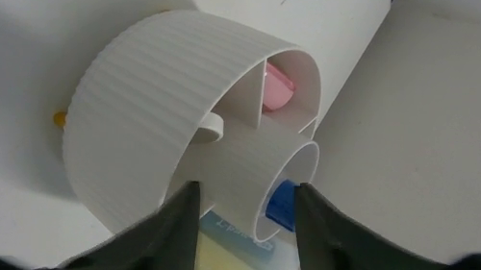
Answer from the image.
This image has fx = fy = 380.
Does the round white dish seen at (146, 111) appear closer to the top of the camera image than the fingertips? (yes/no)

yes

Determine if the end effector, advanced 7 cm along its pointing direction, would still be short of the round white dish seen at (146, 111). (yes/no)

no

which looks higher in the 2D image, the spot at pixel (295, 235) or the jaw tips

the jaw tips

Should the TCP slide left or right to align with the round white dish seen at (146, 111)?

left

